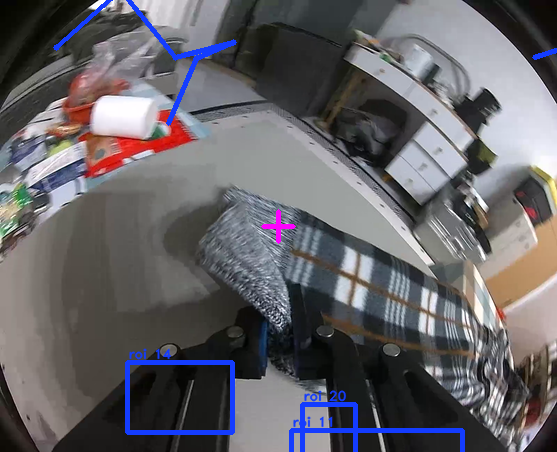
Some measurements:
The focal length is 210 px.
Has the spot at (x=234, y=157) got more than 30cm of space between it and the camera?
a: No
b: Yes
a

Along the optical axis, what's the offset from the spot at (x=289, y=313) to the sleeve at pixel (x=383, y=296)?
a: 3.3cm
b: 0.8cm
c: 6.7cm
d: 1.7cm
c

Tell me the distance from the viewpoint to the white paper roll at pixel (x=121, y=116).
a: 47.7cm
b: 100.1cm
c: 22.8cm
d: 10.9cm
c

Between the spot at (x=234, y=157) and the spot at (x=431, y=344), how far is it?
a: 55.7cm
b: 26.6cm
b

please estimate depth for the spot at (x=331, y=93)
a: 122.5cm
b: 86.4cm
a

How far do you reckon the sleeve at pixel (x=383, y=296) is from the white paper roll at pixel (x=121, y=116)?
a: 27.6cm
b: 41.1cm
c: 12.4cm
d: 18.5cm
b

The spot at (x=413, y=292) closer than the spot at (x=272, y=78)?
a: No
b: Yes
b

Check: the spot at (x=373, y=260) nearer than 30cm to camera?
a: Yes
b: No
a

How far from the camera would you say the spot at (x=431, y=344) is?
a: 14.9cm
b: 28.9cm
a

